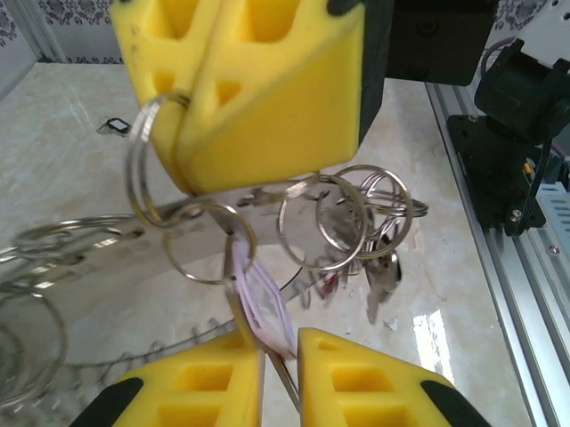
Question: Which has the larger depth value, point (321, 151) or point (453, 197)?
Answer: Point (453, 197).

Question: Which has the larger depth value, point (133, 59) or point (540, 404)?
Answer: Point (540, 404).

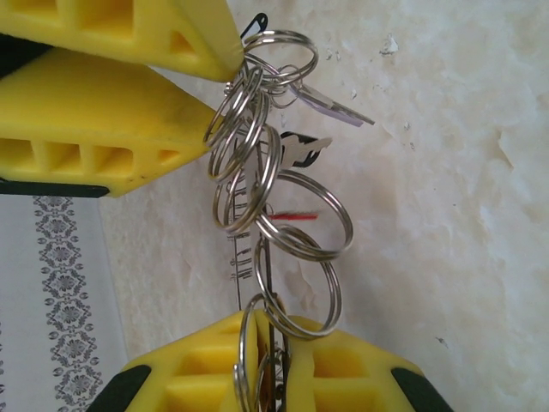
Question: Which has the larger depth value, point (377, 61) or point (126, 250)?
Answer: Point (126, 250).

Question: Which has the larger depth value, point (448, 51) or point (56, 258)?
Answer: Point (56, 258).

